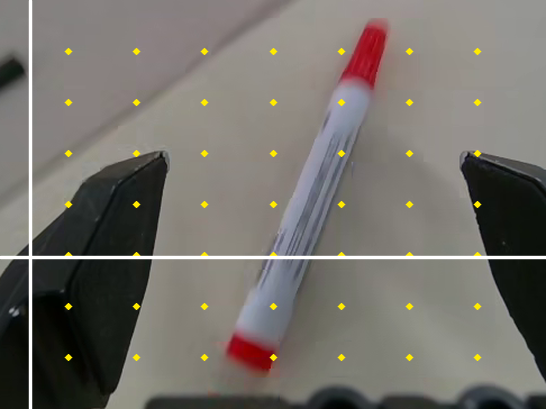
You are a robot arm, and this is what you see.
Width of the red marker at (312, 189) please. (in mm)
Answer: 13 mm
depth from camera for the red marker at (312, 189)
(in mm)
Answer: 149 mm
